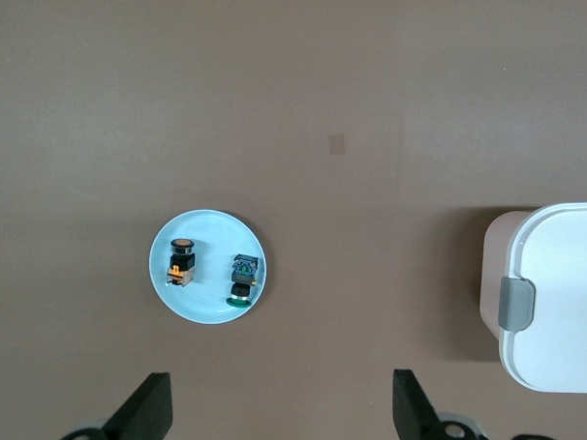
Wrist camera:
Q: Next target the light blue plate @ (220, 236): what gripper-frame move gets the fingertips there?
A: Left 12.8 cm / up 2.4 cm / forward 43.0 cm
